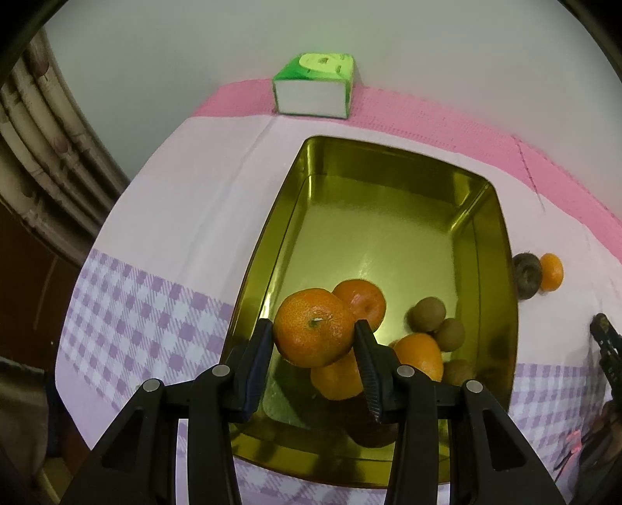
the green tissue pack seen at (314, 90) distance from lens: 23.7 cm
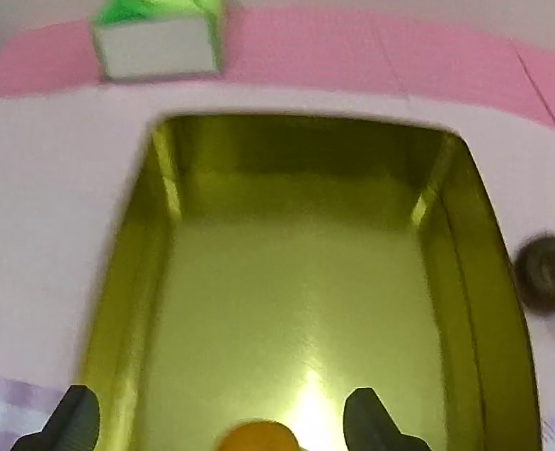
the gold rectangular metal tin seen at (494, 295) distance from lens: 18.5 cm
